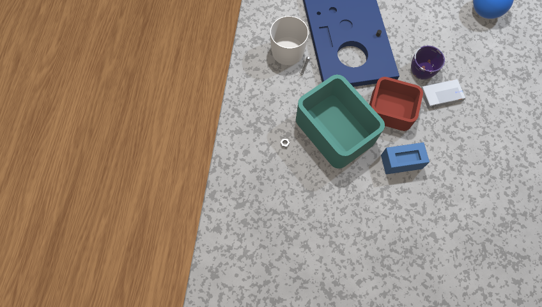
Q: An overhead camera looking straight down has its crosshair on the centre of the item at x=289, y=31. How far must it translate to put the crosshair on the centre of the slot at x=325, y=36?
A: approximately 7 centimetres
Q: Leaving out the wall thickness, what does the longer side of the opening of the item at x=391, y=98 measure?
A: approximately 7 centimetres
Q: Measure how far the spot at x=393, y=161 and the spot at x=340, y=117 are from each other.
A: approximately 12 centimetres
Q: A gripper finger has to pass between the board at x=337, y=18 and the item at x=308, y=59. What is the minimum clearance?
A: approximately 1 centimetre
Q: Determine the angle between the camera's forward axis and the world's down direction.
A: approximately 20 deg
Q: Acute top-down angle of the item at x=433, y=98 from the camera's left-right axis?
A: approximately 13 deg
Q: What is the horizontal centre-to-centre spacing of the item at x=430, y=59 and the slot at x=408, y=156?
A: approximately 19 centimetres
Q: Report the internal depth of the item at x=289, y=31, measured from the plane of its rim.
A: approximately 5 centimetres
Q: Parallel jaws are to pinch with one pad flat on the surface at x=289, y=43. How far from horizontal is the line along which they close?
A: approximately 90 deg
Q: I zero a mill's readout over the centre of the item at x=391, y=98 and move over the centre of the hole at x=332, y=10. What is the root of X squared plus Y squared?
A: approximately 21 centimetres
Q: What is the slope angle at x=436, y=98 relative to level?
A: approximately 0 deg
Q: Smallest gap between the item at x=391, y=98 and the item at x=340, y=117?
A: approximately 1 centimetre
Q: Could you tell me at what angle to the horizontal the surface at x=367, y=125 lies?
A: approximately 90 deg
